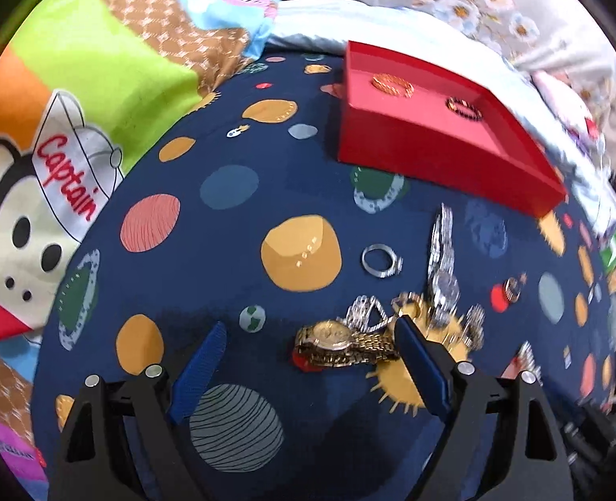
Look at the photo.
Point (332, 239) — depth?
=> ~144 millimeters
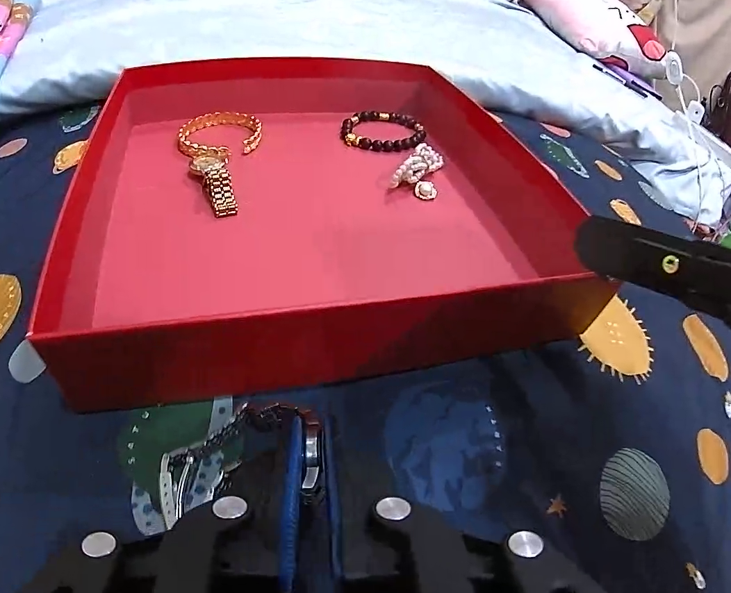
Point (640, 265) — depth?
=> ~113 millimeters
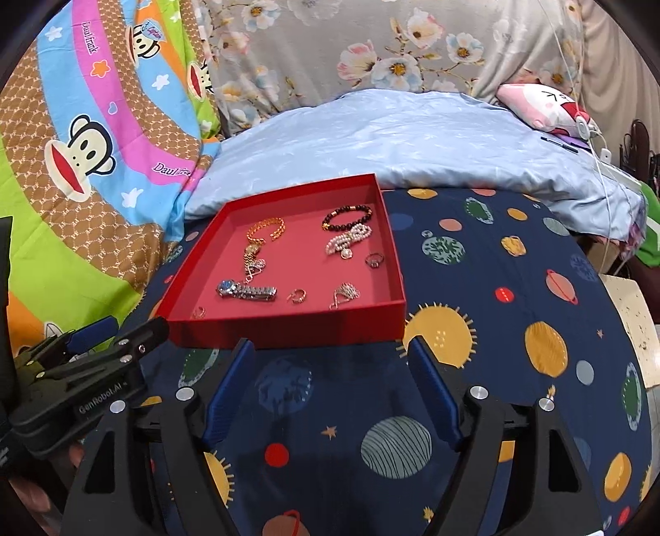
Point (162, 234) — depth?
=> ~393 millimeters
